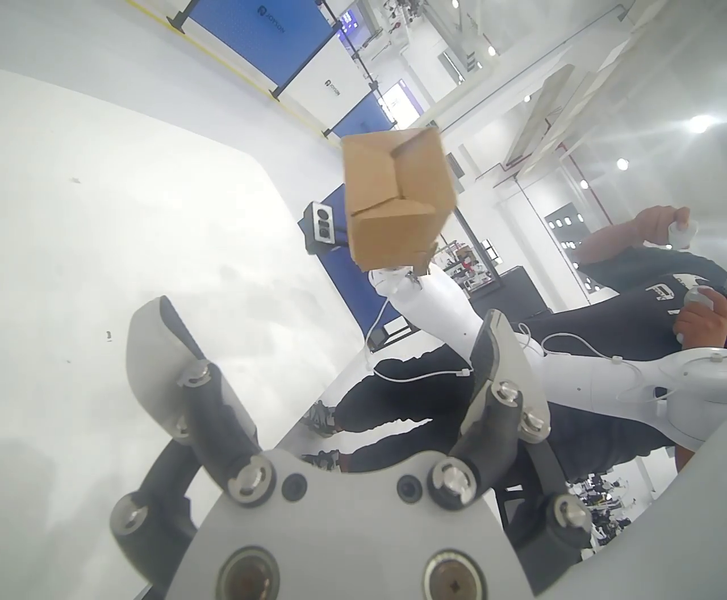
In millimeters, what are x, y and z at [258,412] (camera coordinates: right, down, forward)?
(-128, 152, 363)

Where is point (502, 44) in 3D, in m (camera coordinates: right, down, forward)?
(2.870, -4.893, 4.810)

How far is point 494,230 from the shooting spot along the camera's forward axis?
6278mm

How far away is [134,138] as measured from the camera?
0.416 m

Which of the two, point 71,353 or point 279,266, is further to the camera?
point 279,266

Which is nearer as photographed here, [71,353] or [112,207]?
[71,353]

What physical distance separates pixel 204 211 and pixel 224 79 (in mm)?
3078

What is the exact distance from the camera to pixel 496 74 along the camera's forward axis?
4706 mm

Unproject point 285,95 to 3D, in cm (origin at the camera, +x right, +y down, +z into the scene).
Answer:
(-91.2, -275.5, 354.4)

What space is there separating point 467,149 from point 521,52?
81.05 inches

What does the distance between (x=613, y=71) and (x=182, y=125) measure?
23.169 feet

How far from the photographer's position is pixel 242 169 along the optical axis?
25.43 inches

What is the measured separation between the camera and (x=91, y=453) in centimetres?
21.0

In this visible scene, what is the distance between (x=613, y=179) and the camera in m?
5.127

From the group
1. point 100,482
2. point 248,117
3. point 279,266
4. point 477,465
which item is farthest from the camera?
point 248,117

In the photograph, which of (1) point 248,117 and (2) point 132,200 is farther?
(1) point 248,117

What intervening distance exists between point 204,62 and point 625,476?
351.43 inches

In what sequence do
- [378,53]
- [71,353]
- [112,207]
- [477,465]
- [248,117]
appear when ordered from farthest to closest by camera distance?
1. [378,53]
2. [248,117]
3. [112,207]
4. [71,353]
5. [477,465]

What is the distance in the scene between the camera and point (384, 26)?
5116 millimetres

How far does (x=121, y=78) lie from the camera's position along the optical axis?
4.752ft

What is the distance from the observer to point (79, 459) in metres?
0.202

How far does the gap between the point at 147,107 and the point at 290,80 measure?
2.500m

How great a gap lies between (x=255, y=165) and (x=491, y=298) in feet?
5.431
